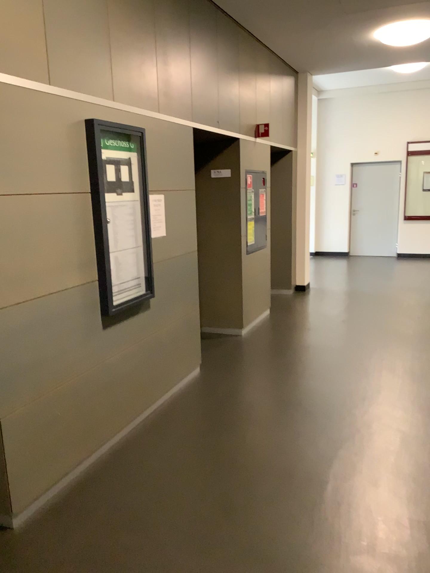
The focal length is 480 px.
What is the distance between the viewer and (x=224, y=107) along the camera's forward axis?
4.52 m

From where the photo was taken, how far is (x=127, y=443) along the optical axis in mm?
3059

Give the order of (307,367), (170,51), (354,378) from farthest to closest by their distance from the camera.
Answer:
(307,367) > (354,378) > (170,51)

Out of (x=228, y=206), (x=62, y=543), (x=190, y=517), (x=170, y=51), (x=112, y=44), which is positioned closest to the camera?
(x=62, y=543)

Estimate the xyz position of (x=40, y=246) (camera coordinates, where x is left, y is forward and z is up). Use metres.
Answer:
(0.86, 2.37, 0.17)

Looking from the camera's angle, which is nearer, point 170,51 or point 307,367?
point 170,51

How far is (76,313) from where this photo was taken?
8.67 ft

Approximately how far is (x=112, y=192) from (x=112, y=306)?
696mm

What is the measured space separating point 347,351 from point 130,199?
2.65 m

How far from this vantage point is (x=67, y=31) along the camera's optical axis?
2.48 m

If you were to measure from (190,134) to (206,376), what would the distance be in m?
2.03

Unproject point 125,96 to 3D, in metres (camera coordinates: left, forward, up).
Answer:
(0.55, 2.97, 1.14)

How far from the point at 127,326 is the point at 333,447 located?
4.93 feet

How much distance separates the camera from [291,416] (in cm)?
336

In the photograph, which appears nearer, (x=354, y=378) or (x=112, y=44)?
(x=112, y=44)

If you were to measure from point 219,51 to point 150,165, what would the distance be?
5.85 ft

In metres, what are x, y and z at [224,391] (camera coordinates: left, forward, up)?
(-0.08, 3.80, -0.89)

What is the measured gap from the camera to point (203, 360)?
4492mm

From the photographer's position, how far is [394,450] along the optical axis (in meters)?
2.90

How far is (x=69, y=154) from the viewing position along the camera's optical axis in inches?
100

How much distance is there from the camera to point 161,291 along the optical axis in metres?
3.51

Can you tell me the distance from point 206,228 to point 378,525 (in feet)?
10.8
